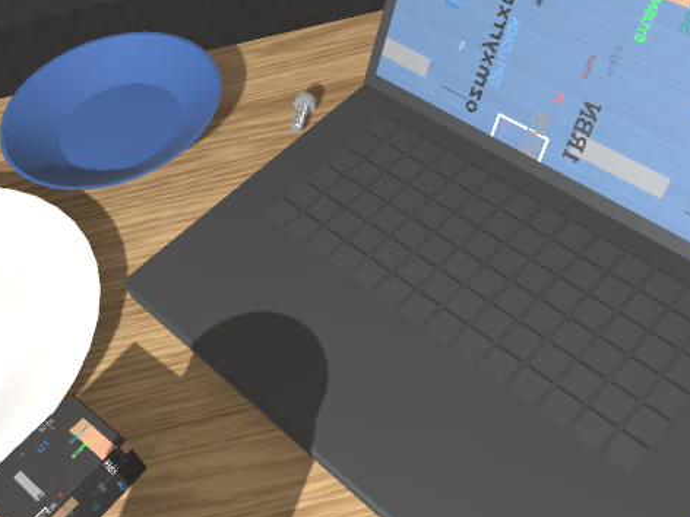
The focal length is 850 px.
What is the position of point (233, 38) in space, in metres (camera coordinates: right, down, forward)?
(-0.255, -0.503, 1.935)

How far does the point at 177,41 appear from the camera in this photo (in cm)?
63.8

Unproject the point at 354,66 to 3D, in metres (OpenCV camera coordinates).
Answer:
(0.007, -0.143, 0.630)

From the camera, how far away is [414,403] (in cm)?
44.6

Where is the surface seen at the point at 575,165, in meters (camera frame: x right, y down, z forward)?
(0.138, -0.056, 0.508)

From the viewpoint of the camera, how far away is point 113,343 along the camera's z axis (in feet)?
1.673

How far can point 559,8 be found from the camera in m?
0.492

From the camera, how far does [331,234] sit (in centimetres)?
52.1

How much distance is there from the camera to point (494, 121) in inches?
21.15

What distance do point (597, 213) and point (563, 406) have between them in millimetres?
130

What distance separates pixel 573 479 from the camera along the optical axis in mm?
411

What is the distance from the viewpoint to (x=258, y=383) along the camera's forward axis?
467 mm

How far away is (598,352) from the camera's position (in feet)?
1.470
